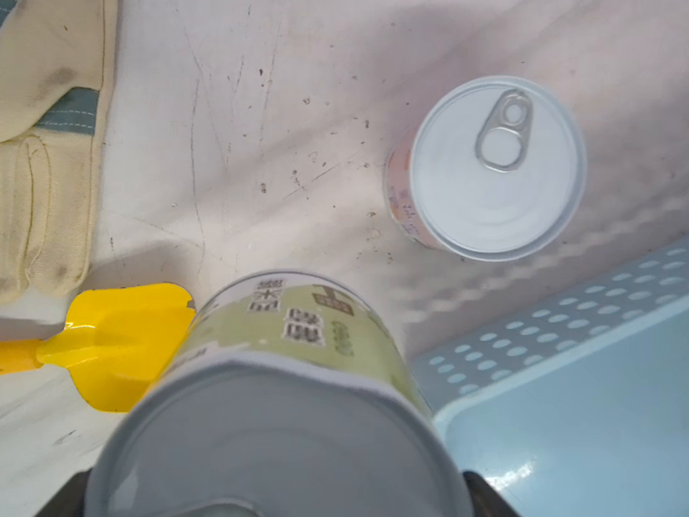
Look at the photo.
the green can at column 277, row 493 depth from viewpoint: 82 millimeters
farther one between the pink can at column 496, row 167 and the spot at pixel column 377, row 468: The pink can at column 496, row 167
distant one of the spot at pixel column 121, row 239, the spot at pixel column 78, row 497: The spot at pixel column 121, row 239
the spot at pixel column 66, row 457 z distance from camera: 247 millimeters
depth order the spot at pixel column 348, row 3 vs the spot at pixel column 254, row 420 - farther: The spot at pixel column 348, row 3
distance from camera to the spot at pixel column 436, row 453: 82 millimeters
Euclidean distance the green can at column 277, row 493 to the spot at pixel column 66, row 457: 241 millimeters
